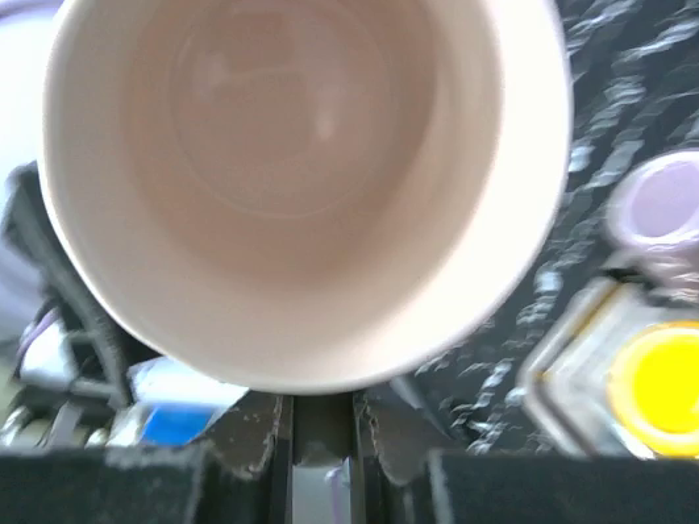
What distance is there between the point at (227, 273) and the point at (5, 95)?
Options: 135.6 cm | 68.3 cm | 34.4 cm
68.3 cm
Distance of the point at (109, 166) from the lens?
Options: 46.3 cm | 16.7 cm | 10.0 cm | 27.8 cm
10.0 cm
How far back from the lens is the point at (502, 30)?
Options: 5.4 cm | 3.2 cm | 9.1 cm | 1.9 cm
9.1 cm
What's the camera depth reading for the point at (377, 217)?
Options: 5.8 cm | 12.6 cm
12.6 cm
